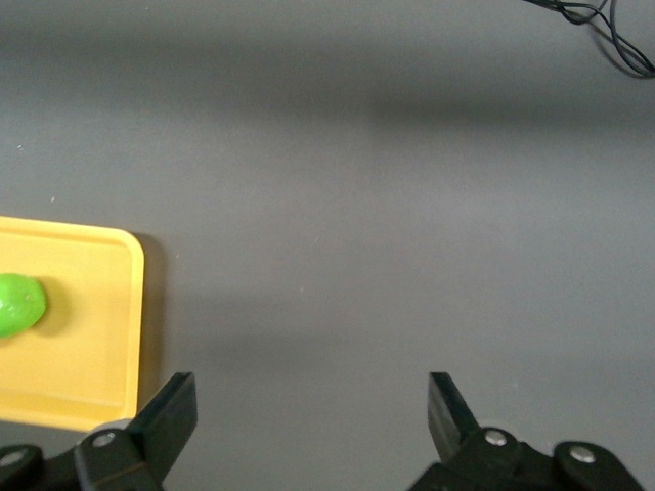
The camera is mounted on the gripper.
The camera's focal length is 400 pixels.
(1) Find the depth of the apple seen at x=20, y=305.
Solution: 0.474 metres.
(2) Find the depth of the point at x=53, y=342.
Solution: 0.524 metres.
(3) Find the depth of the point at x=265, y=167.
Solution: 0.489 metres.
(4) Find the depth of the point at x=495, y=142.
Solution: 0.468 metres.
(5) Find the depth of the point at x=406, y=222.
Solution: 0.483 metres.
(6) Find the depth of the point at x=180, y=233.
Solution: 0.503 metres.
